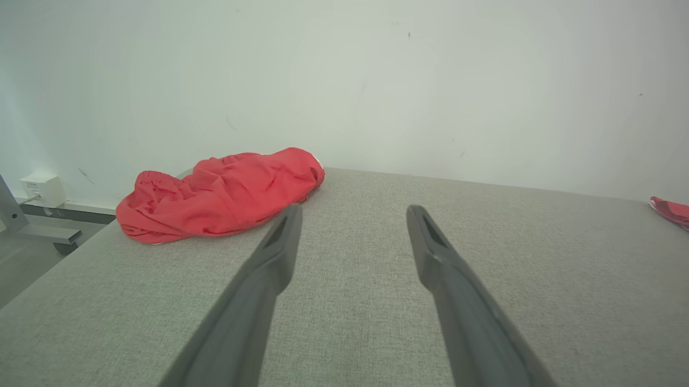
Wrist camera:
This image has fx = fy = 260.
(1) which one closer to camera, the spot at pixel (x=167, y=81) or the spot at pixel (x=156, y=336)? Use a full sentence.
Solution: The spot at pixel (x=167, y=81) and the spot at pixel (x=156, y=336) differ in depth, and the closer of them is the spot at pixel (x=156, y=336).
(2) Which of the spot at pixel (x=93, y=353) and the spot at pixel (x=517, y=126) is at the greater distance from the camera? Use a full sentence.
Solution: When the spot at pixel (x=93, y=353) and the spot at pixel (x=517, y=126) are compared by camera distance, the farther is the spot at pixel (x=517, y=126).
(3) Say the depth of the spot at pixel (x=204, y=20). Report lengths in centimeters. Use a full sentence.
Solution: In camera coordinates, the spot at pixel (x=204, y=20) has a depth of 54.1 cm.
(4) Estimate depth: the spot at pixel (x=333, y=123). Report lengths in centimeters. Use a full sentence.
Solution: The estimated depth of the spot at pixel (x=333, y=123) from the camera is 63.5 cm.
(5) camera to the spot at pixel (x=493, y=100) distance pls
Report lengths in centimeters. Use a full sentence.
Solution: Looking through the camera, the spot at pixel (x=493, y=100) is about 59.3 cm away.
